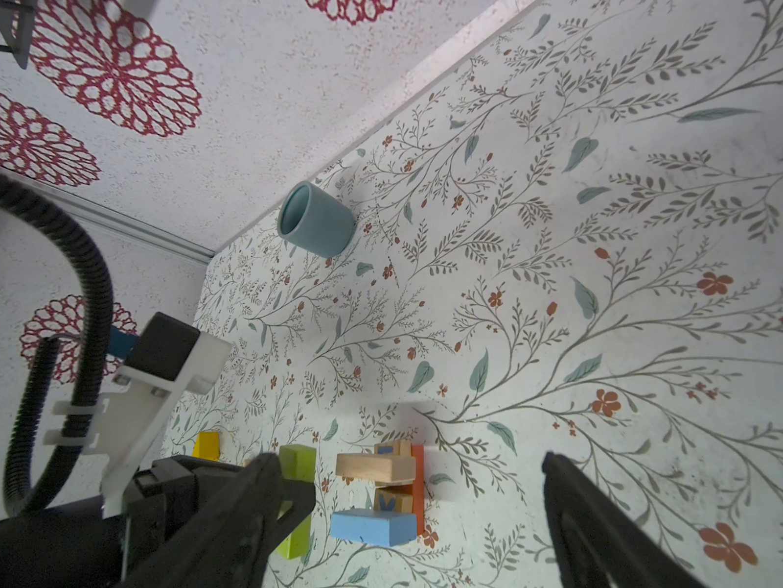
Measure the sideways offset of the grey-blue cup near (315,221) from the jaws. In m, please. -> 0.11 left
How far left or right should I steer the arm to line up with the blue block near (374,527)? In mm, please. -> 24 left
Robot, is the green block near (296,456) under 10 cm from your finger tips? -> no
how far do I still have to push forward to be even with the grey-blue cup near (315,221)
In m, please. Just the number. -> 0.33
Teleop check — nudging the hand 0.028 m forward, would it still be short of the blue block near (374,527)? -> yes
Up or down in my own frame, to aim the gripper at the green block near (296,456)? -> down
